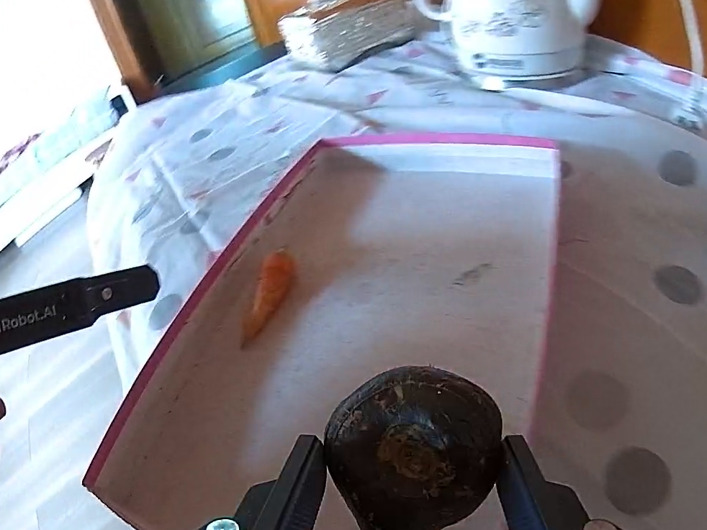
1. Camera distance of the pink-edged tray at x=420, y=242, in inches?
Maybe 10.5 in.
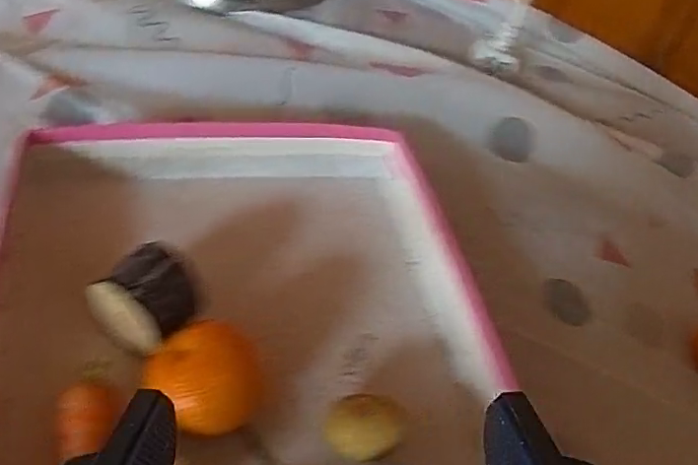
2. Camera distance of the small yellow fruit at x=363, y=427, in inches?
Maybe 8.0 in.
